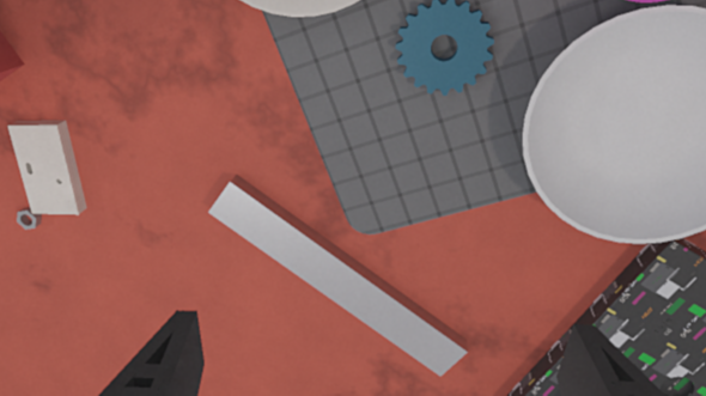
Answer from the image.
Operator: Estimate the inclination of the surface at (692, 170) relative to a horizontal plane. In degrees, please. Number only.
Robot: 33
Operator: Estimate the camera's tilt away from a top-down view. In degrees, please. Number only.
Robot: 26
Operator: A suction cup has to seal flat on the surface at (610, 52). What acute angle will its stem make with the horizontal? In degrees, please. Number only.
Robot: 56
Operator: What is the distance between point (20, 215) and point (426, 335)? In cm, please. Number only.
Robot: 34
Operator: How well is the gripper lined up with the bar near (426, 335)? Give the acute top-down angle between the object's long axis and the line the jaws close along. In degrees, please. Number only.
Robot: 34
